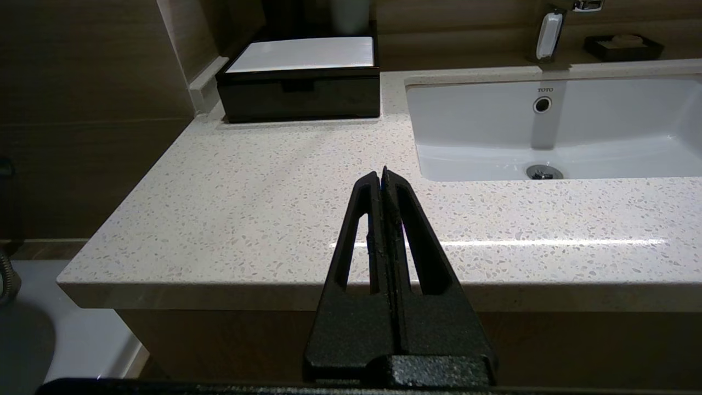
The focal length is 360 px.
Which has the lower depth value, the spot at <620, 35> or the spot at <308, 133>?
the spot at <308, 133>
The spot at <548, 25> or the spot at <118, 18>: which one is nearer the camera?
the spot at <118, 18>
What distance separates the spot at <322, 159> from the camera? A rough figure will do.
0.41 meters
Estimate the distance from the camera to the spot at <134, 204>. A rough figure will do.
0.37 meters
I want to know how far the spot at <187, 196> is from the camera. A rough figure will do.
0.38 meters
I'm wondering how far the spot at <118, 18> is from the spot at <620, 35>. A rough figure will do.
0.79 meters
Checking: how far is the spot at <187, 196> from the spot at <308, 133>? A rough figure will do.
0.17 meters
